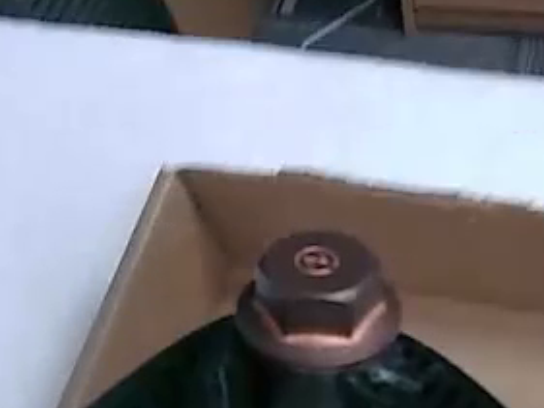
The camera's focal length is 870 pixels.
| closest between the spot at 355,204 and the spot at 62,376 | the spot at 355,204 |
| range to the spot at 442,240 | 23.2 cm |
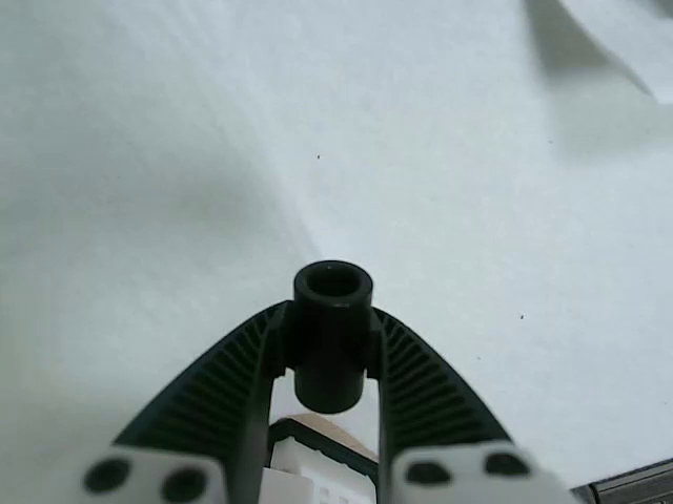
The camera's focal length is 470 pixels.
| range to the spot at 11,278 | 20.8 cm |
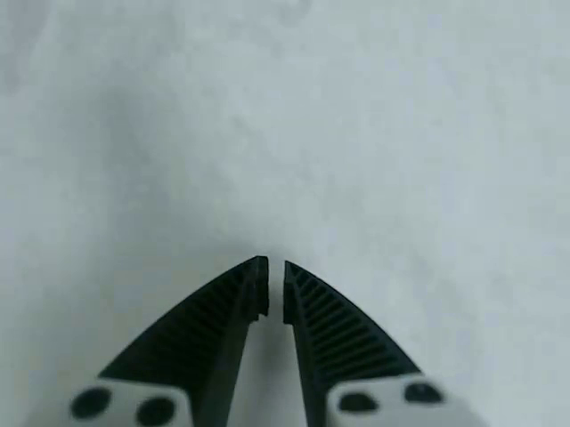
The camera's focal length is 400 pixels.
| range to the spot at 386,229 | 13.2 cm |
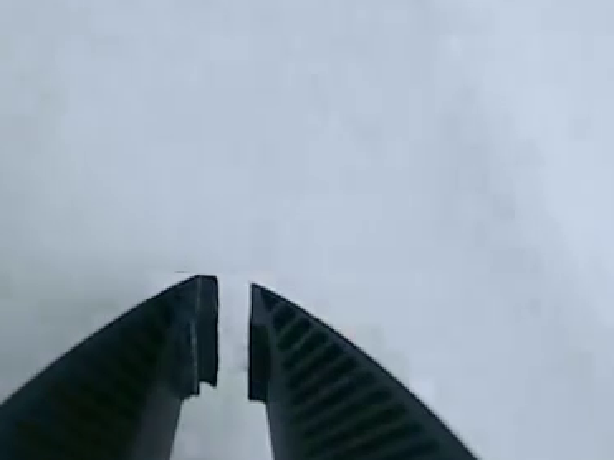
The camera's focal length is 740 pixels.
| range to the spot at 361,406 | 10.4 cm |
